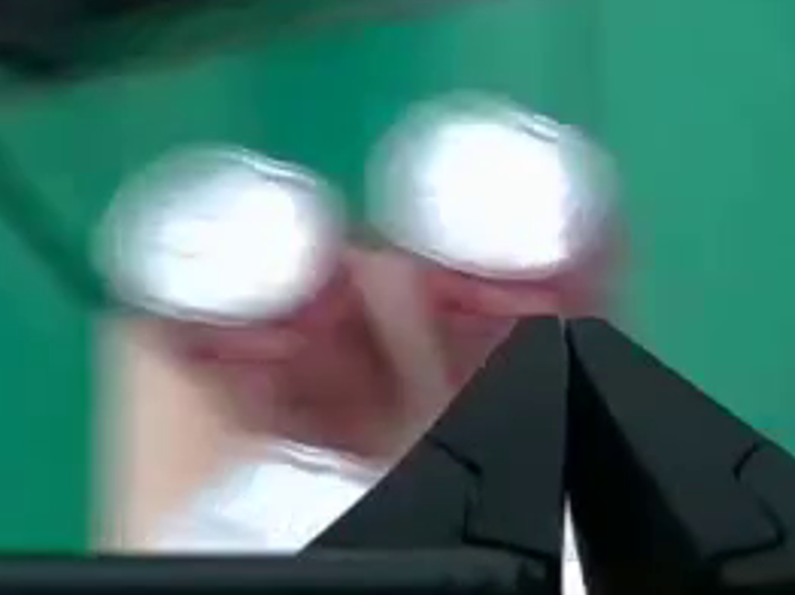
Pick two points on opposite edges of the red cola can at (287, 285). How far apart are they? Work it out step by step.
Real span: about 5.5 cm
Edges: (200, 370), (344, 230)
Span in pixels = sqrt((344 - 200)^2 + (370 - 230)^2) = 201 px
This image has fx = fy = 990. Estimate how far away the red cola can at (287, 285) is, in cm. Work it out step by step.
Depth = focal length * real span / span in pixels = 990 * 5.5 / 201 = 27.1 cm
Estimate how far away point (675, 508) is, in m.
0.07
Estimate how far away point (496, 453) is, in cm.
7.2
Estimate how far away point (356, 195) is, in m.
0.48
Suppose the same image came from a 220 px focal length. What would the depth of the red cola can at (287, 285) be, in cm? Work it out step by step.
Depth = focal length * real span / span in pixels = 220 * 5.5 / 201 = 6.0 cm
